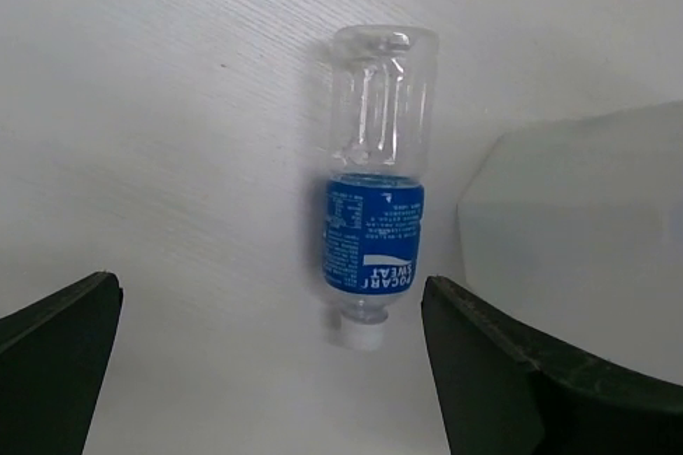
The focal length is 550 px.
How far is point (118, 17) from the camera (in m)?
0.336
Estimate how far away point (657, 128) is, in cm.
27.6
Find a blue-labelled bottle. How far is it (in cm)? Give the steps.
Position in the image: (384, 65)
Opposite edges: (372, 325), (386, 25)
Apparent size = sqrt((386 - 372)^2 + (325 - 25)^2) = 300 px
Real size: about 20.2 cm
Distance = focal length * real size / apparent size = 550 * 20.2 / 300 = 37.0 cm
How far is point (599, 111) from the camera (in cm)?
42.1
